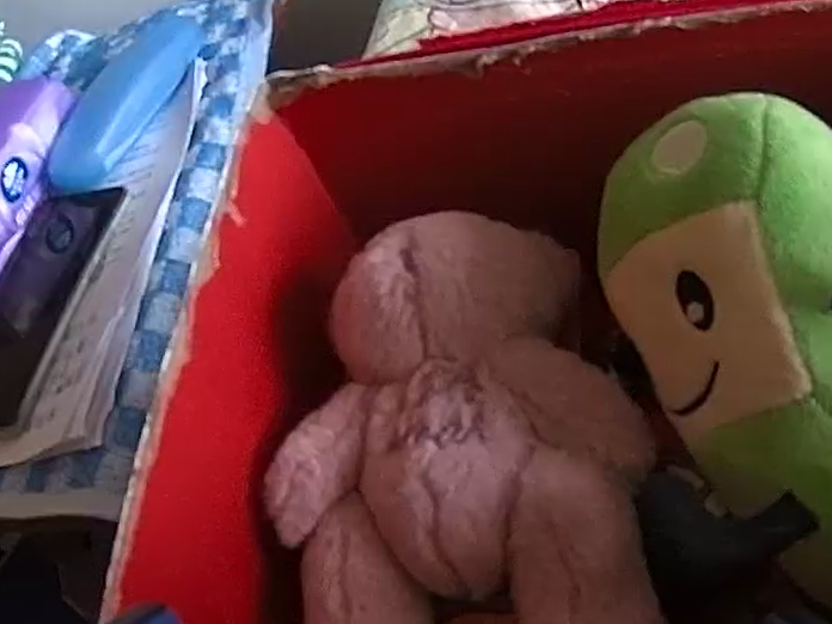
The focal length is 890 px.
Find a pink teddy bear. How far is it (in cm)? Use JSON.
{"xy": [450, 440], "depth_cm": 21.6}
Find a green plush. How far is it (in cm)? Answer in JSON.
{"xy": [772, 319], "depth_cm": 17.9}
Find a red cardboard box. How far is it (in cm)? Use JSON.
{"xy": [234, 440], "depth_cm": 22.2}
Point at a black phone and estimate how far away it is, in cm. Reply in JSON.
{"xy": [30, 319], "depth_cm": 44.2}
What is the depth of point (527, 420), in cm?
21.9
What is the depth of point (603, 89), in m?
0.239
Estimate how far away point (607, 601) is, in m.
0.197
